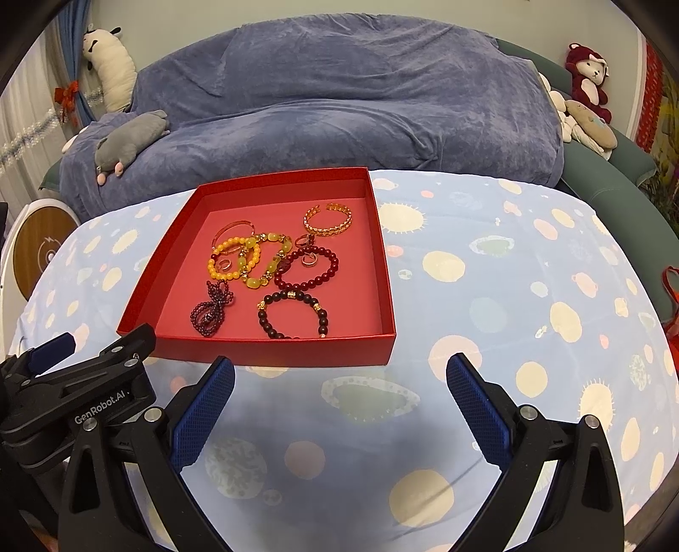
What is the range offset of the spot at pixel (536,399) behind the spot at pixel (223,392)? Report lengths in centimeters.
7.7
What is the range offset of the spot at pixel (346,383) behind the spot at pixel (336,470)? Report lengths in centimeters.
4.3
Which is farther away in this picture, the spot at pixel (363,254) or the spot at pixel (169,136)?
spot at pixel (169,136)
Estimate depth: the spot at pixel (219,296). Report lengths in centimeters.
24.4
